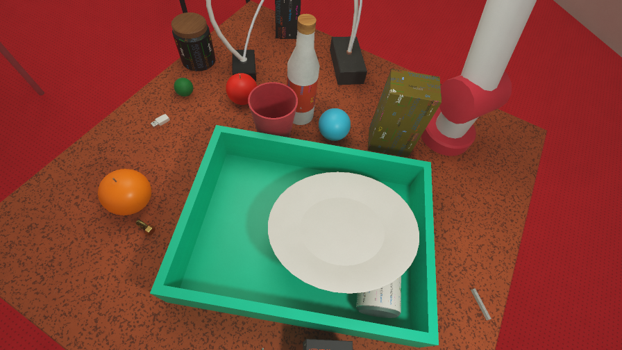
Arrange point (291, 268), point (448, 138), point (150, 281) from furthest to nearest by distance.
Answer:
1. point (448, 138)
2. point (150, 281)
3. point (291, 268)

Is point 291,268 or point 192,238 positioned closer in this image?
point 291,268

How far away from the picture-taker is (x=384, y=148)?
670 millimetres

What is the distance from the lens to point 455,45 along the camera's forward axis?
83.62 inches

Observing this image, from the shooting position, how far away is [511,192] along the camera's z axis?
66.1 centimetres

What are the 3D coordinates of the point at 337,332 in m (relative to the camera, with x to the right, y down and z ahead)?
(0.041, 0.246, 0.504)

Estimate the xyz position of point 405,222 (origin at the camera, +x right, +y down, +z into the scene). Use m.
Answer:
(0.152, 0.076, 0.518)

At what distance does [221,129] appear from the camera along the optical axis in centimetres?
59.1

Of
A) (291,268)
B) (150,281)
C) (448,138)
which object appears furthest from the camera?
(448,138)

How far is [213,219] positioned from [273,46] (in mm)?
487

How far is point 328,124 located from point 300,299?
32.8 centimetres

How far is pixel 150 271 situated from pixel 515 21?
0.69 meters

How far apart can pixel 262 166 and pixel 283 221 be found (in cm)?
16.1

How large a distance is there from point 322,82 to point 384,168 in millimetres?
289

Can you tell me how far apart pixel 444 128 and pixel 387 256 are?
12.99 inches

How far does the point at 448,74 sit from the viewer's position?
6.482 feet

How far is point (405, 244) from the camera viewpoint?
48.8 cm

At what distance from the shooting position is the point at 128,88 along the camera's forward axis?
1722mm

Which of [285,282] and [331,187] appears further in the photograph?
[331,187]

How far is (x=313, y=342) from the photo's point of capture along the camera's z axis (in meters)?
0.43

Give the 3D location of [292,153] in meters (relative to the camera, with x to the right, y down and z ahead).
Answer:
(-0.035, -0.040, 0.613)

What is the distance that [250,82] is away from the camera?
26.80 inches
